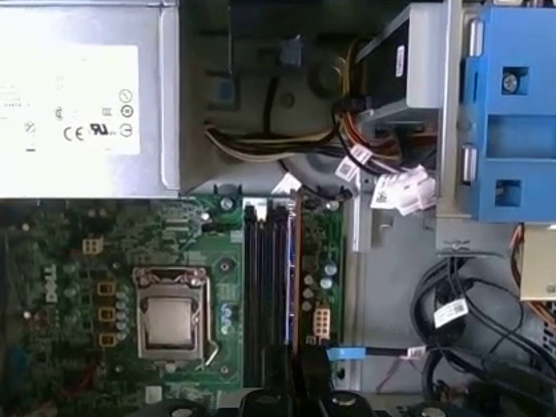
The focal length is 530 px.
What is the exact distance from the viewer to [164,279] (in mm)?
359

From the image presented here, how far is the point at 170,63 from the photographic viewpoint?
21.0 centimetres

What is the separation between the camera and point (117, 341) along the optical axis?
364 mm

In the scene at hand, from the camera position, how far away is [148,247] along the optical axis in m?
0.360

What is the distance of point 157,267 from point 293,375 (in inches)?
9.12

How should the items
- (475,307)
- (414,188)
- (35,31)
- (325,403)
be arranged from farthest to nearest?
1. (475,307)
2. (414,188)
3. (35,31)
4. (325,403)

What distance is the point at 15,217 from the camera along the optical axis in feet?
1.131

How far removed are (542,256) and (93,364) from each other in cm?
29.5

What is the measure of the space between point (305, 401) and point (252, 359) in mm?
242

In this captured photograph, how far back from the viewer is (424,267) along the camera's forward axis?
389 mm

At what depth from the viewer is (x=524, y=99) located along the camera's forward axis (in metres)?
0.206

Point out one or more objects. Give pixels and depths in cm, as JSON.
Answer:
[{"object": "processor socket", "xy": [172, 320], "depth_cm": 36.0}]

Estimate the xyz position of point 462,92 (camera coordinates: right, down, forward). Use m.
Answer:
(0.073, -0.046, 0.213)

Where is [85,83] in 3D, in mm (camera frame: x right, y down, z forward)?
(-77, -50, 208)

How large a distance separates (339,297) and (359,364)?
5.8 centimetres

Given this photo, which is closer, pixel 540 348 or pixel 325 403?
pixel 325 403

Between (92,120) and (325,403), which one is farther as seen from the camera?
(92,120)

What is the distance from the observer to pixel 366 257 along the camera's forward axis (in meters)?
0.385
